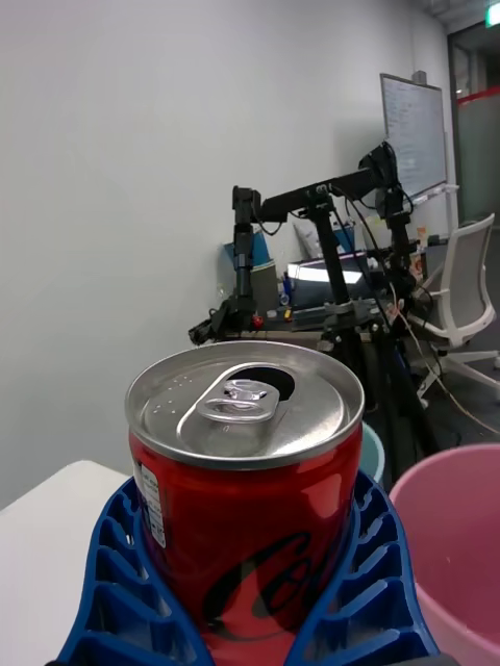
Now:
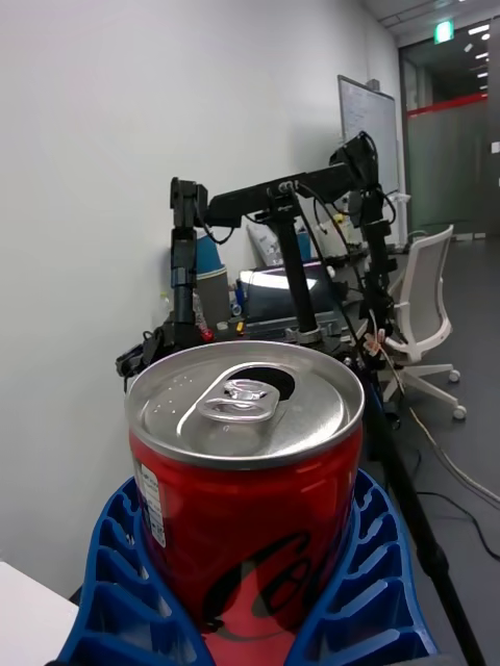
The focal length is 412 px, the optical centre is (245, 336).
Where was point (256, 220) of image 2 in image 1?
[300, 215]
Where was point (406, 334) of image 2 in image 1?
[447, 320]
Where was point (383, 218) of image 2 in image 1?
[403, 210]
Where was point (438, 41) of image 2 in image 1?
[489, 24]
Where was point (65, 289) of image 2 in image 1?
[137, 282]
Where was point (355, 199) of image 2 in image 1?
[380, 195]
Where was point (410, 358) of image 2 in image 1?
[452, 343]
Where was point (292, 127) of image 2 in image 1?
[336, 127]
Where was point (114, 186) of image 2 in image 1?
[176, 192]
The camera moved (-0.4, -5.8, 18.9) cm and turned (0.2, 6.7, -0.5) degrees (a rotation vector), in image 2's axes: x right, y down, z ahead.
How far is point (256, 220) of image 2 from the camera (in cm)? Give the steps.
Same point in image 1: (300, 215)
Lens distortion: small
Without the rotation = (300, 215) rotated by (-0.2, -6.7, 0.5) degrees = (253, 218)
Parallax in x = 253 - 256 = -3 px, too small to triangulate
Depth ≈ 65.3 cm
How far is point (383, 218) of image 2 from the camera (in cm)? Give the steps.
Same point in image 1: (403, 210)
Lens distortion: small
Without the rotation = (403, 210) rotated by (-0.2, -6.7, 0.5) degrees = (351, 217)
Parallax in x = 351 - 383 = -32 px
Pixels from centre = 351 - 245 = 106 px
Depth = (focal length × move right - pixels from centre × move ahead) / parallax = (412 × (-0.4) - 106 × 18.9) / (-32) = (-164.8 - 2003.4) / (-32) = -2168.2 / (-32) = 67.8 cm
